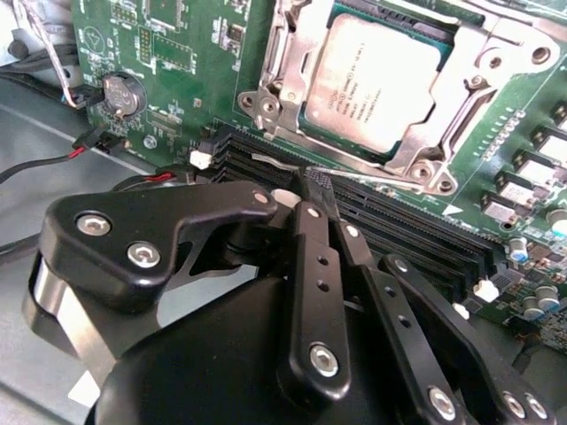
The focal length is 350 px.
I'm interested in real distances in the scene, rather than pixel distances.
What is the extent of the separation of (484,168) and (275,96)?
8.9cm

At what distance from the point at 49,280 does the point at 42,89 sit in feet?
0.685

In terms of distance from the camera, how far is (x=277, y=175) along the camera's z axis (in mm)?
175

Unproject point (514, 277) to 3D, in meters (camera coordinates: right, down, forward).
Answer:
(0.105, 0.030, 0.157)

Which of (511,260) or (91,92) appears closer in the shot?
(511,260)

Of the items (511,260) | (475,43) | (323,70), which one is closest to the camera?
(475,43)

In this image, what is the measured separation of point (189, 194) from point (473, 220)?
0.124m

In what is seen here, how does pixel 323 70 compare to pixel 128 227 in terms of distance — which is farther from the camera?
pixel 323 70

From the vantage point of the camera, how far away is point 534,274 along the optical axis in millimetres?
158

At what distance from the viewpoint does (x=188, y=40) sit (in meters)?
0.152

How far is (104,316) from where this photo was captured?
0.067 meters

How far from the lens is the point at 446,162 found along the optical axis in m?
0.138

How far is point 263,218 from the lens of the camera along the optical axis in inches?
4.29

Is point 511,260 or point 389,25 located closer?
point 389,25

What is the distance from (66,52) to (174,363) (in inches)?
8.25

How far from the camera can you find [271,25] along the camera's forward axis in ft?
0.428

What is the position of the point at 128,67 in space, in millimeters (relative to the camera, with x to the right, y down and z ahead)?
(-77, -71, 173)

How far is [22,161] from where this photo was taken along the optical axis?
0.190 metres

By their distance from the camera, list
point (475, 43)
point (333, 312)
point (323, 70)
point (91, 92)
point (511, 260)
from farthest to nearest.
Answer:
point (91, 92)
point (511, 260)
point (323, 70)
point (475, 43)
point (333, 312)

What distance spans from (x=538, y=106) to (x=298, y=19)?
8.9 centimetres

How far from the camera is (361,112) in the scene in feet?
0.443

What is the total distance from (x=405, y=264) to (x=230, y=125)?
0.340 ft

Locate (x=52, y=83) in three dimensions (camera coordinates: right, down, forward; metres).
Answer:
(-0.148, -0.082, 0.223)
